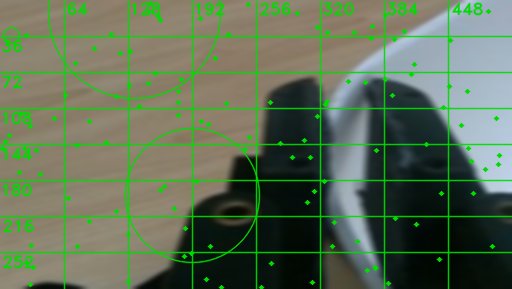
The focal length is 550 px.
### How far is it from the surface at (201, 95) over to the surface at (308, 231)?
Roughly 9 in.

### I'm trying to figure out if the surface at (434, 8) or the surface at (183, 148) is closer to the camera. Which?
The surface at (183, 148).

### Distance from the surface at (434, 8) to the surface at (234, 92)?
Roughly 6 in.

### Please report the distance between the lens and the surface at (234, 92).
Roughly 12 in.

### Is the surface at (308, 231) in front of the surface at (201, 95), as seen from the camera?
Yes.

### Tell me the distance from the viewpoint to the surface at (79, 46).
Roughly 13 in.

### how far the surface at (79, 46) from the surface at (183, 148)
Roughly 4 in.

